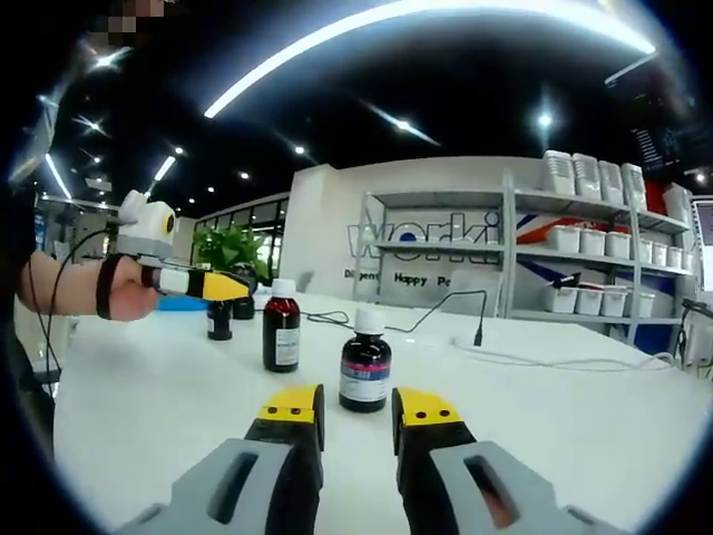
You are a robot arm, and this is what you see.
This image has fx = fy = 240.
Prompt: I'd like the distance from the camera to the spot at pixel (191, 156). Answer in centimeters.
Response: 301.4cm

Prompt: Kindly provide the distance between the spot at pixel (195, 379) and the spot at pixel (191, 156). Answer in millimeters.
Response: 4715mm

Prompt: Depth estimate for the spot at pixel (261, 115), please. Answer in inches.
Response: 91.7in

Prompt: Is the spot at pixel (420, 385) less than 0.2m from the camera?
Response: no

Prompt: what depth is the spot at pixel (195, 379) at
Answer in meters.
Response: 0.187m

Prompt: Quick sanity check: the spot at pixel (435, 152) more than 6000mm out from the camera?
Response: no

